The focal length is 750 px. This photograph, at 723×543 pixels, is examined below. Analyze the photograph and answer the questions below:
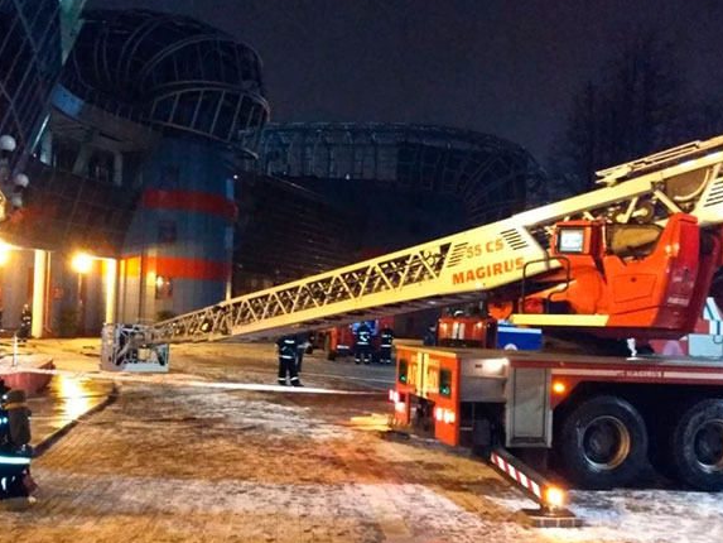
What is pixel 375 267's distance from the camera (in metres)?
11.1

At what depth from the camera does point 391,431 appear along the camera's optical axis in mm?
10671

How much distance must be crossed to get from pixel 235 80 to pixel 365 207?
49.2 ft

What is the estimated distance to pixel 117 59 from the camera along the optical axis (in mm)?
33223

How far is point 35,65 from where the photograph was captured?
14688 millimetres

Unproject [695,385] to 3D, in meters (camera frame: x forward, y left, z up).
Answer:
(8.20, -3.68, -1.26)

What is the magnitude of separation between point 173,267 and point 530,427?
93.6 feet

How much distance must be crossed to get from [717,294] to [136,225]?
29.5 meters

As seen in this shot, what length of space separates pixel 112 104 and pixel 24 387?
20888 mm

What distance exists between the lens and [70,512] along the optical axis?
6348 millimetres

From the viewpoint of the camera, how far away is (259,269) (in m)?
41.4

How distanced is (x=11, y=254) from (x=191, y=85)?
10829 millimetres

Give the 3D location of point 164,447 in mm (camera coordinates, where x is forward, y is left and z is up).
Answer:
(9434, 2515, -2249)

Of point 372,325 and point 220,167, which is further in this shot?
point 220,167

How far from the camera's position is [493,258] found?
30.7ft

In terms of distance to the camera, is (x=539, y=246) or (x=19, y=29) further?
(x=19, y=29)

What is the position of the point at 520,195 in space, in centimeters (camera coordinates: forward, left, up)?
(5642, -1194, 572)

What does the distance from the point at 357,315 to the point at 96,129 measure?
2370 centimetres

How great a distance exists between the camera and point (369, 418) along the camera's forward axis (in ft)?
40.4

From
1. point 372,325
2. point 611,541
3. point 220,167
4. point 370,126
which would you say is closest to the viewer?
point 611,541

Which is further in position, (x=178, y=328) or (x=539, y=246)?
(x=178, y=328)

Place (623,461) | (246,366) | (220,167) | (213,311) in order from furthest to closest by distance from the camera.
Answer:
(220,167)
(246,366)
(213,311)
(623,461)

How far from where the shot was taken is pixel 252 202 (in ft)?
132
